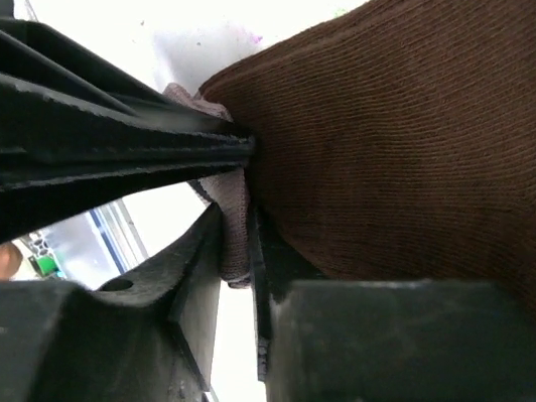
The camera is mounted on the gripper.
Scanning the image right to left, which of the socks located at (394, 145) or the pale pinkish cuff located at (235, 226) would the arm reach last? the pale pinkish cuff
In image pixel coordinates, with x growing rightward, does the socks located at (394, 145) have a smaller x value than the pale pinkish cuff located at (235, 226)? no
